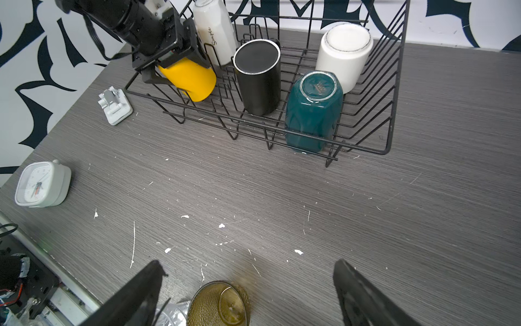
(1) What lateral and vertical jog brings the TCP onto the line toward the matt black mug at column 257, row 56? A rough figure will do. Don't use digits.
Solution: right one inch and up four inches
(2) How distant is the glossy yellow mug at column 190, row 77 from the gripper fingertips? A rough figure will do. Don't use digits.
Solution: fourteen inches
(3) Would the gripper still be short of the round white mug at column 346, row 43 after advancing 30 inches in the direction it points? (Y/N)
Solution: N
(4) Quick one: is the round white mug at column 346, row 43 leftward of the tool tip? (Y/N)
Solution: N
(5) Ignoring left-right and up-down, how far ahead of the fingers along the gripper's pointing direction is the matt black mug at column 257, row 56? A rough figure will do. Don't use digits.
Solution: eleven inches
